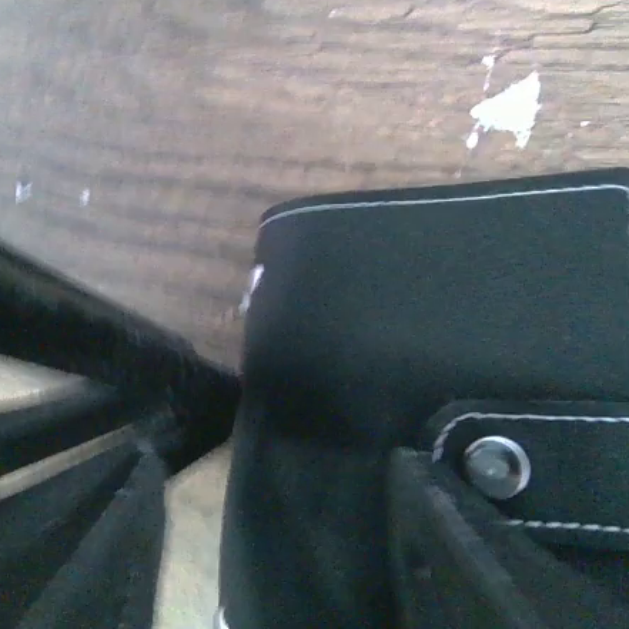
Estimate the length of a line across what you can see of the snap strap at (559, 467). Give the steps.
True span: about 2.1 cm
Edges: (557, 542), (561, 401)
Span in pixels = sqrt((561 - 557)^2 + (542 - 401)^2) = 141 px
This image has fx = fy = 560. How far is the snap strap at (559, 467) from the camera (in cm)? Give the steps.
Distance from the camera = focal length * true span / span in pixels = 560 * 2.1 / 141 = 8.3 cm
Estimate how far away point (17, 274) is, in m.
0.069
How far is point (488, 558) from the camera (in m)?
0.064
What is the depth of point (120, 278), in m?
0.158
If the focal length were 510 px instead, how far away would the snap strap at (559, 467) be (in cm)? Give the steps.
Distance from the camera = focal length * true span / span in pixels = 510 * 2.1 / 141 = 7.6 cm
